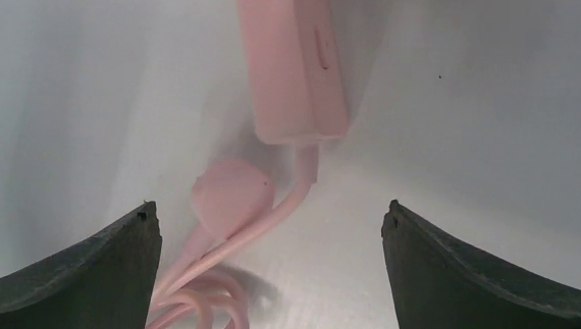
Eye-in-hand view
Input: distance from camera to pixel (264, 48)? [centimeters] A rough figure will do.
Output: About 18 cm from the camera.
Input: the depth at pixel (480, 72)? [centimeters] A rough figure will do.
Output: About 19 cm.
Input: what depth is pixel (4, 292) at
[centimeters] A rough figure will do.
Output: About 8 cm from the camera.
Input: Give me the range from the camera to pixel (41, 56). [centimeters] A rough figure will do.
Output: Pixel (41, 56) sits about 27 cm away.
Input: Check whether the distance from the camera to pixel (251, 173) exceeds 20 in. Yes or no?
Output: No
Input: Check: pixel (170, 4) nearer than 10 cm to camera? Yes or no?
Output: No
